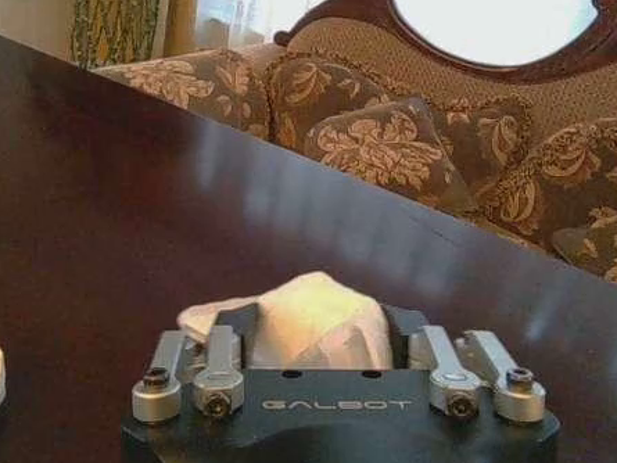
Which one is deeper in the image, the dark glossy wooden table seen at x=64, y=196 or point x=541, y=60? Answer: Point x=541, y=60
How far back from the lens is point x=113, y=383? Answer: 21.7 cm
Order point x=251, y=27 and point x=153, y=312 by distance to the camera: which is closest? Answer: Point x=153, y=312
What's the spatial distance between point x=585, y=153 and the dark glossy wooden table seen at x=64, y=196? Answer: 115.5 cm
Is point x=594, y=43 less than 56 cm away from where the picture was taken? Yes or no? Answer: No
